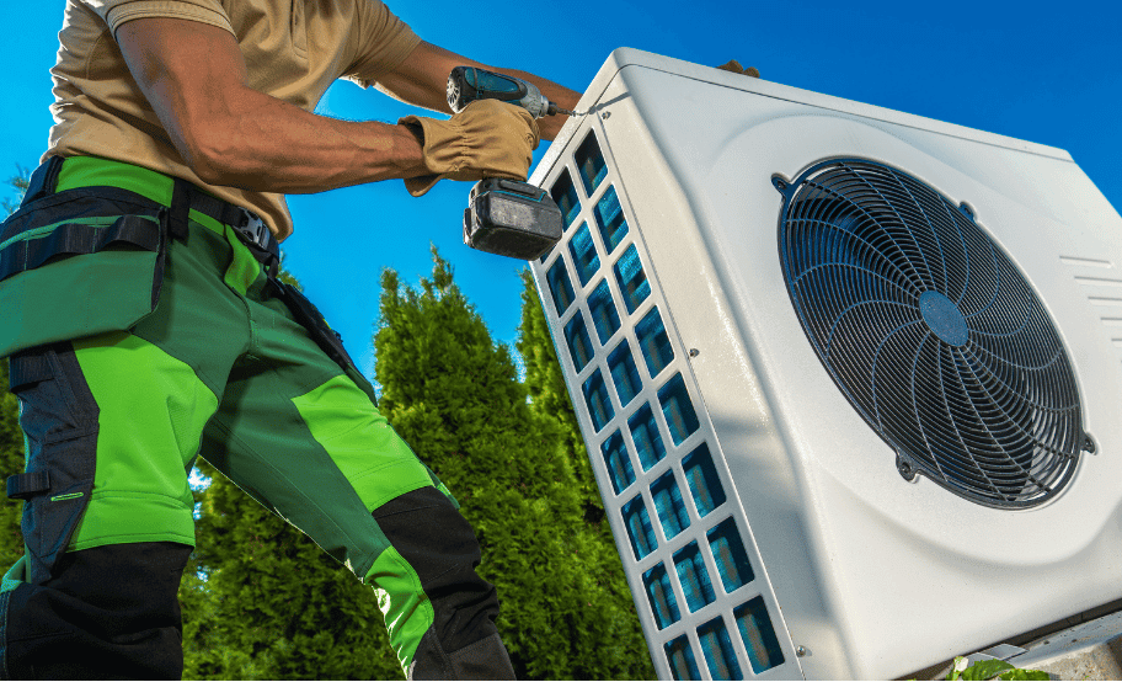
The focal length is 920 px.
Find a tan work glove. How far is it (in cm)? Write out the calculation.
Pixel: (475, 144)
Endpoints: (405, 179), (538, 131)
Span in pixels = √((538 − 405)² + (179 − 131)²) = 141 px
Physical span ≈ 15.2 cm
Depth = focal length × physical span ÷ span in pixels = 920 × 15.2 ÷ 141 = 99.2 cm
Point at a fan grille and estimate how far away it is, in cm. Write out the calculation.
Pixel: (930, 334)
Endpoints: (805, 171), (1053, 494)
Span in pixels = √((1053 − 805)² + (494 − 171)²) = 407 px
Physical span ≈ 55.8 cm
Depth = focal length × physical span ÷ span in pixels = 920 × 55.8 ÷ 407 = 126.1 cm
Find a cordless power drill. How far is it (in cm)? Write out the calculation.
Pixel: (500, 197)
Endpoints: (487, 72), (522, 259)
Span in pixels = √((522 − 487)² + (259 − 72)²) = 190 px
Physical span ≈ 20.8 cm
Depth = focal length × physical span ÷ span in pixels = 920 × 20.8 ÷ 190 = 100.7 cm
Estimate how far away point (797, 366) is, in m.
1.084
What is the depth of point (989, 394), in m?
1.264
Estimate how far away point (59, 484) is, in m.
0.771
